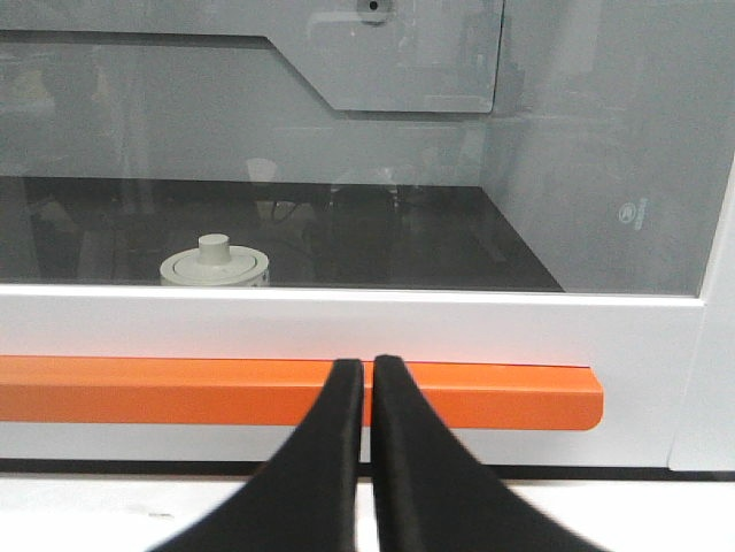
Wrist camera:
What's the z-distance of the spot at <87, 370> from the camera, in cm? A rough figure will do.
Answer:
About 29 cm
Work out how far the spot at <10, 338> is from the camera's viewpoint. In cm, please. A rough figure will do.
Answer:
About 29 cm
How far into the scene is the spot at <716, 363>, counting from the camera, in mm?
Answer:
About 301 mm
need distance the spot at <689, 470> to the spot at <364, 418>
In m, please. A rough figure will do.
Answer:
About 0.21 m
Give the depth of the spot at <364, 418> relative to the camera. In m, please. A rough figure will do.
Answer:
About 0.26 m
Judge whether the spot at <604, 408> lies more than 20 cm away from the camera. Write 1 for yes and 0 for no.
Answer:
1
